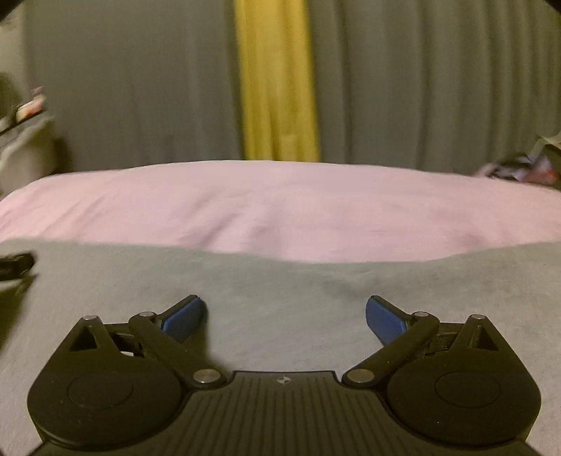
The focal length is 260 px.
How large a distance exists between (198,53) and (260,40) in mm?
290

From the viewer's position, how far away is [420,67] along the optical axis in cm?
77.7

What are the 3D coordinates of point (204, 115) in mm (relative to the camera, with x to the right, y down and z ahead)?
(-365, -579, 1057)

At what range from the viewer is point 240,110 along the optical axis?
3.358 ft

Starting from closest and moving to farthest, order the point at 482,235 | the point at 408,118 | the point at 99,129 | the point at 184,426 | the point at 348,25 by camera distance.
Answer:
the point at 184,426 < the point at 482,235 < the point at 348,25 < the point at 408,118 < the point at 99,129

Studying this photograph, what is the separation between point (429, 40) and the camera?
2.279ft

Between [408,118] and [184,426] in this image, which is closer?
[184,426]

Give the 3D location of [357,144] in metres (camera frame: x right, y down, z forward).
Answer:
(0.309, -0.416, 1.033)

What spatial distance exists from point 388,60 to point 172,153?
1102 millimetres

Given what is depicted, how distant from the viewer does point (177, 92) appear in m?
1.006

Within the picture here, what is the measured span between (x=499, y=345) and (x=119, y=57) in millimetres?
1594

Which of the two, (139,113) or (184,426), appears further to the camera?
(139,113)

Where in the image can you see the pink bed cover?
(281, 210)

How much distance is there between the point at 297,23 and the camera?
73.8cm

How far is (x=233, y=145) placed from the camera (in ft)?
3.671

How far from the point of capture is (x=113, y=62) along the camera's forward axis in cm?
91.0

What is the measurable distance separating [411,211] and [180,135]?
1.226 metres

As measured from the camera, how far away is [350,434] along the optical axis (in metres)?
0.040
